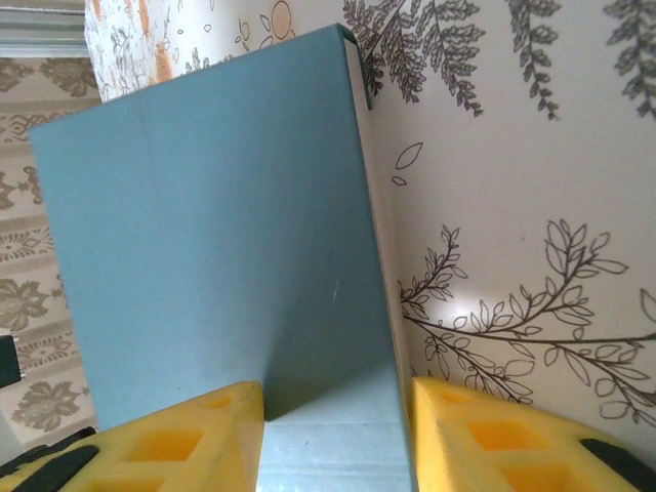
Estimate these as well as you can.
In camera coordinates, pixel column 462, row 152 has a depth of 0.073 m.
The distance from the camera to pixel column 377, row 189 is 0.088 m.
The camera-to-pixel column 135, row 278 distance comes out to 0.104 m.
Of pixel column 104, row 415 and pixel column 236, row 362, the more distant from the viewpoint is pixel column 104, row 415.
